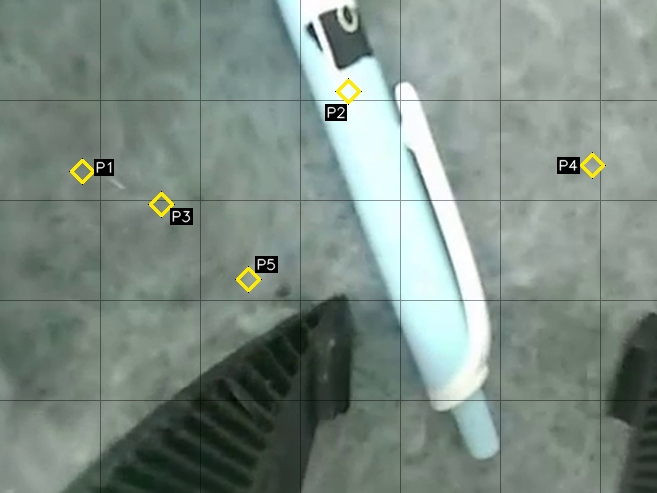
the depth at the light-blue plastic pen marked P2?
11.5 centimetres
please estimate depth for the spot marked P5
12.8 centimetres
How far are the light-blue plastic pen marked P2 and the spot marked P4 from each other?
4.8 centimetres
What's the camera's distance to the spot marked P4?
12.9 centimetres
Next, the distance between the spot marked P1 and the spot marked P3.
1.3 centimetres
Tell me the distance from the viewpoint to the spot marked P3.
12.5 centimetres
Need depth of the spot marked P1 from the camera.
12.4 centimetres
